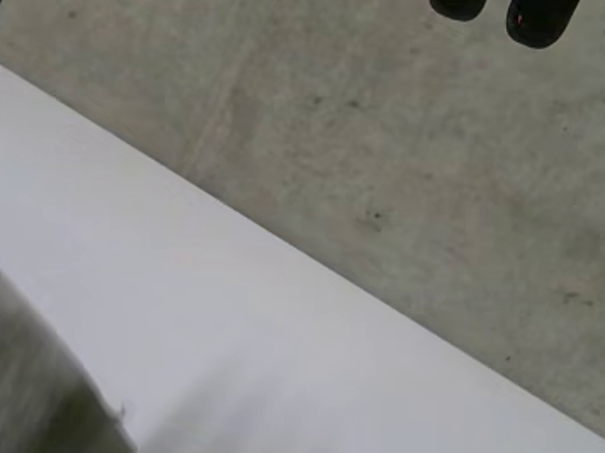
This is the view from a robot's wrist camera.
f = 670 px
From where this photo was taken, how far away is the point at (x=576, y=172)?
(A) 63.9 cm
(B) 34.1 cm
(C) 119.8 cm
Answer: A
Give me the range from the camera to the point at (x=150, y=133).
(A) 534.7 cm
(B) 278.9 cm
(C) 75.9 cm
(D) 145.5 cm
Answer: C
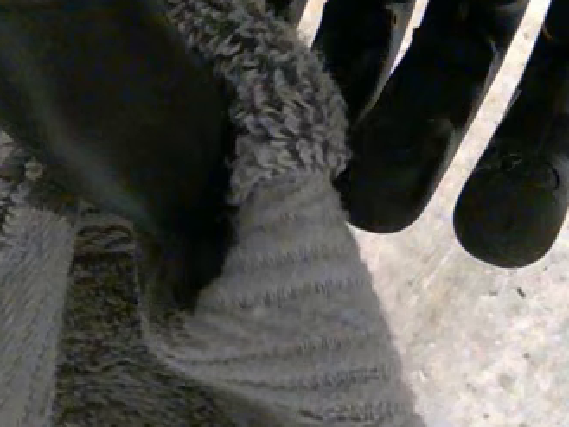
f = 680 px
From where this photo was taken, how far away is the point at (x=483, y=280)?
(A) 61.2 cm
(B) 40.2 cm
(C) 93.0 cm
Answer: A
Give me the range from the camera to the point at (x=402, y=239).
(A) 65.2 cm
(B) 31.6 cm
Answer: A
